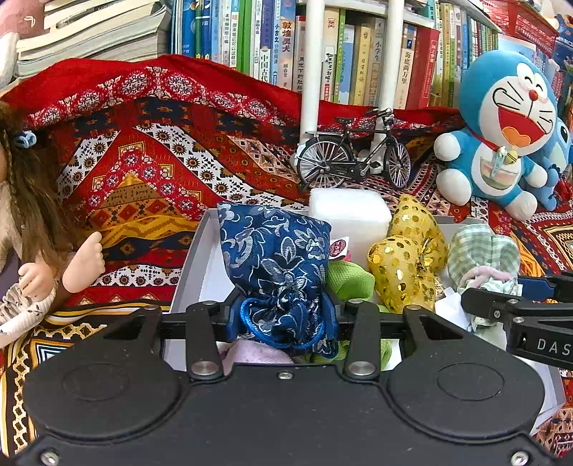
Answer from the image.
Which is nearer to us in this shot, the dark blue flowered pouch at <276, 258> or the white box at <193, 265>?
dark blue flowered pouch
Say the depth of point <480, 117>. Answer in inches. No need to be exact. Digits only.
10
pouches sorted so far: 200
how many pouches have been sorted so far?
200 pouches
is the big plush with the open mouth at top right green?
no, it's blue and white
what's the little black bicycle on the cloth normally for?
It looks like a model bike, so it's normally used as a decoration.
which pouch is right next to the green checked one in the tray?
the shiny gold one
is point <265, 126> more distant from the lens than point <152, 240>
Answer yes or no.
yes
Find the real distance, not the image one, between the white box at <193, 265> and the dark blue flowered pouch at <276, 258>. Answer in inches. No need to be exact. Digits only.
4
